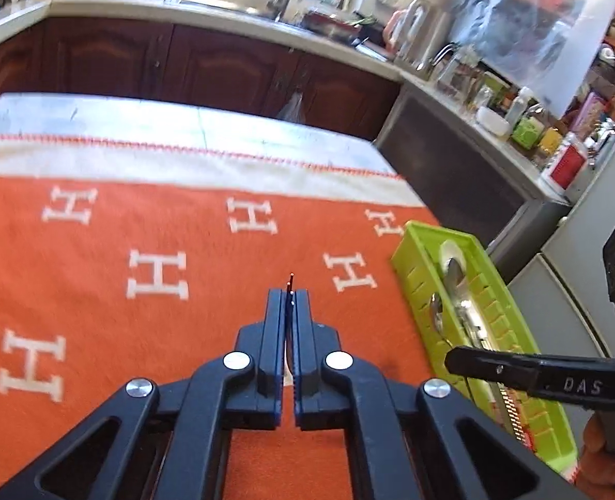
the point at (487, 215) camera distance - 72.3 centimetres
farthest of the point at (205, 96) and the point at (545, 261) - the point at (205, 96)
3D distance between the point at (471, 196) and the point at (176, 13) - 89.9 centimetres
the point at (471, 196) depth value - 76.4 centimetres
